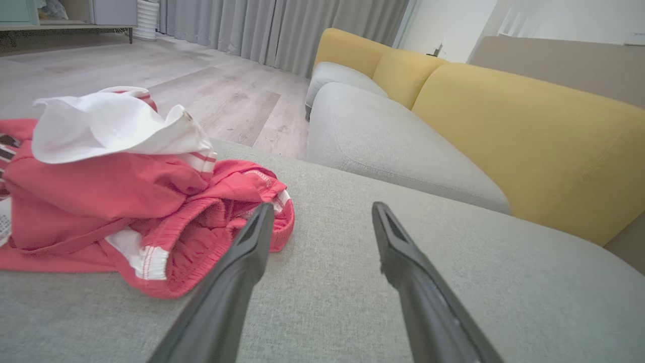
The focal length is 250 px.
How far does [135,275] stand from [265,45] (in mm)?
3704

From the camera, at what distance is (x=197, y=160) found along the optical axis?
20.1 centimetres

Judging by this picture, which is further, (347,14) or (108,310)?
(347,14)

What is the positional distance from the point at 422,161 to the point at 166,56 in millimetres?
2551

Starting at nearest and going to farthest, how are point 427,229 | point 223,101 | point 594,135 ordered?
point 427,229 → point 594,135 → point 223,101

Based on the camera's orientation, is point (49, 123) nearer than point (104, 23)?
Yes

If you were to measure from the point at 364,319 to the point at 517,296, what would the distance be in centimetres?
20.1

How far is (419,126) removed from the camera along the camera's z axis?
3.295 ft

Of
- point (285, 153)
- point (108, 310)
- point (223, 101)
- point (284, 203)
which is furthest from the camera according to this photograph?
point (223, 101)

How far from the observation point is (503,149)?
2.708ft

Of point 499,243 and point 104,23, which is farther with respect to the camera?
point 104,23

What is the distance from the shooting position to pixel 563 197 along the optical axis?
0.63 meters

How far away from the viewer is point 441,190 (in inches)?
24.81

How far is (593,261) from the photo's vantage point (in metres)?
0.43

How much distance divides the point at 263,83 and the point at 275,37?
1.26 metres

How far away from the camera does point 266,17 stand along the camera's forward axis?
10.014 feet

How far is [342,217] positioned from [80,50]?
2.48 metres

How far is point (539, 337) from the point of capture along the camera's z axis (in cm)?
23.2

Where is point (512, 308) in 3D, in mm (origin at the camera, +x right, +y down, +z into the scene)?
(201, 124, 253)

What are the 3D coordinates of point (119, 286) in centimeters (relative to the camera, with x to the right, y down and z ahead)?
(-14.4, 6.7, 16.9)

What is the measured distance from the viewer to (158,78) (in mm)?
1645

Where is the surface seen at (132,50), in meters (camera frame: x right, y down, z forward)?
(-1.641, -1.222, 2.036)

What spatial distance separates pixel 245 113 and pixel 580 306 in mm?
1661
